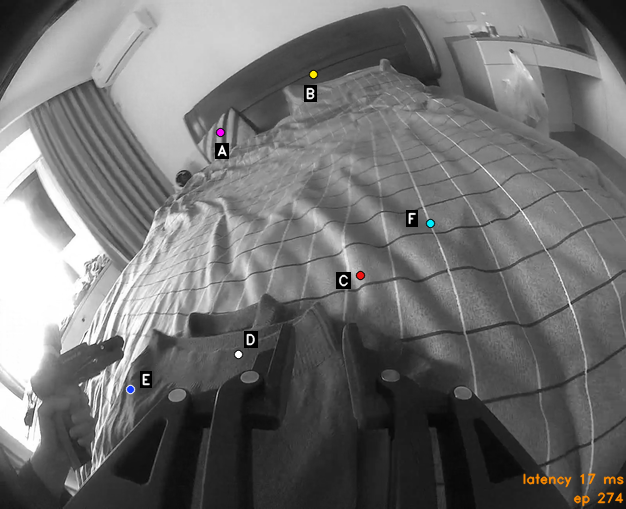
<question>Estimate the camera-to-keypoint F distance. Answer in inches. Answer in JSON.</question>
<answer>{"estimate_in": 8.7}</answer>
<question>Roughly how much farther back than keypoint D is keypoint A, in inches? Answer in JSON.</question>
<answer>{"estimate_in": 44.9}</answer>
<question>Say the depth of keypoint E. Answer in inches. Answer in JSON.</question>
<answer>{"estimate_in": 8.6}</answer>
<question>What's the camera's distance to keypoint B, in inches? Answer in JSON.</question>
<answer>{"estimate_in": 42.4}</answer>
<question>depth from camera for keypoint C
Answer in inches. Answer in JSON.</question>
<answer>{"estimate_in": 8.6}</answer>
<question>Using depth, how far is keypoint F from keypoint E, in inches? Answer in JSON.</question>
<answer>{"estimate_in": 16.4}</answer>
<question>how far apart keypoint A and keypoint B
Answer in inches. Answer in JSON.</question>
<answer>{"estimate_in": 28.3}</answer>
